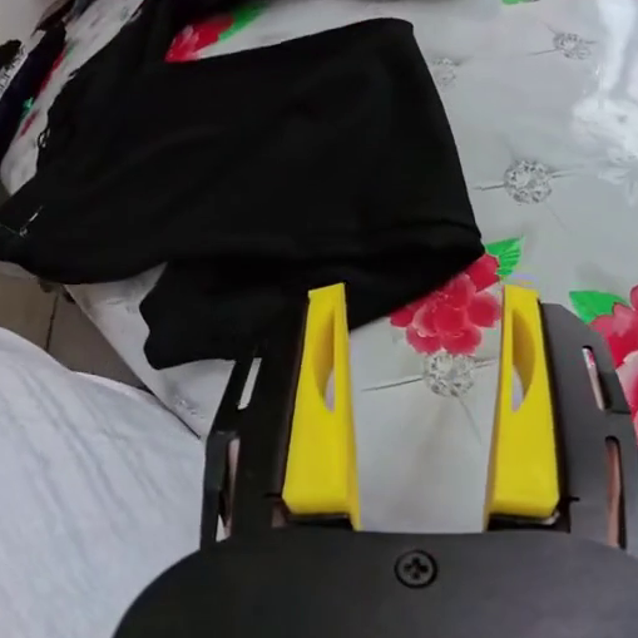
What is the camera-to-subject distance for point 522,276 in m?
0.214

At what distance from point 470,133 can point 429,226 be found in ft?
0.296

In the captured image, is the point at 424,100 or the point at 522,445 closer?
the point at 522,445

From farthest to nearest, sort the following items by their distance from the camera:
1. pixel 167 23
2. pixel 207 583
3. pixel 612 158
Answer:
pixel 167 23 > pixel 612 158 > pixel 207 583

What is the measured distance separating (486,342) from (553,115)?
0.623 feet

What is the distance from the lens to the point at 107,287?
0.375m

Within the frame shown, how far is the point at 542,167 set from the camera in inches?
8.30

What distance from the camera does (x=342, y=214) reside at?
26.1 centimetres

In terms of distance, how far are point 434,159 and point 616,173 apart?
0.143 meters

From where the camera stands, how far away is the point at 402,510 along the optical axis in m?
0.231

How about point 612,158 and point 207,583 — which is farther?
point 612,158

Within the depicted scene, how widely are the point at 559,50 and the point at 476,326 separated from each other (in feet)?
0.852

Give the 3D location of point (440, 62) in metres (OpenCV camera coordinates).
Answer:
(0.097, -0.226, 0.248)

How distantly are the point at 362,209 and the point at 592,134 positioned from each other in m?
0.194

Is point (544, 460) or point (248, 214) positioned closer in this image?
point (544, 460)

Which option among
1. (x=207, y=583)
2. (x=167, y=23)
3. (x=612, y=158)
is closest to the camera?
(x=207, y=583)

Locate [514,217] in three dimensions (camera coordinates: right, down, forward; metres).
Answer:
(0.137, -0.072, 0.218)

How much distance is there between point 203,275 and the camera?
1.016 ft

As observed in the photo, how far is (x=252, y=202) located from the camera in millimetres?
292

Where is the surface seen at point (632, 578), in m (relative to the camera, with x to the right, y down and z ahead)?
(0.045, 0.042, 0.031)

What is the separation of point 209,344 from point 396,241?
6.94 inches

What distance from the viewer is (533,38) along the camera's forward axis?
0.701ft

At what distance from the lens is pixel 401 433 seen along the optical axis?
23.8 cm
